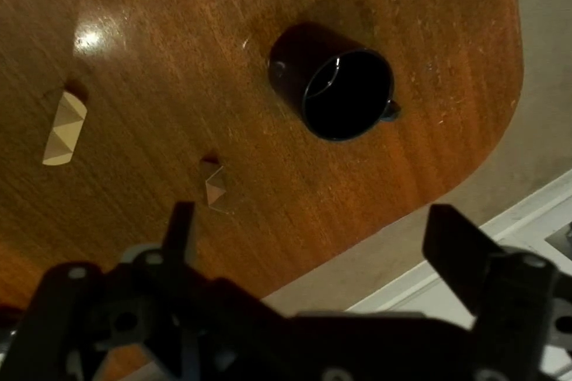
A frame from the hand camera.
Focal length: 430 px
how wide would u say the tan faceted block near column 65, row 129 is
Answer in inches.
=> Something like 0.9 in.
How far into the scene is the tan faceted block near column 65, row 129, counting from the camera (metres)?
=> The camera is 0.382 m from the tan faceted block near column 65, row 129.
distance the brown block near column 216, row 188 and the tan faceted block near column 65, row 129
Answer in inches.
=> About 6.4 in.
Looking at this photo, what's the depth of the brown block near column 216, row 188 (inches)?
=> Around 18.1 in.
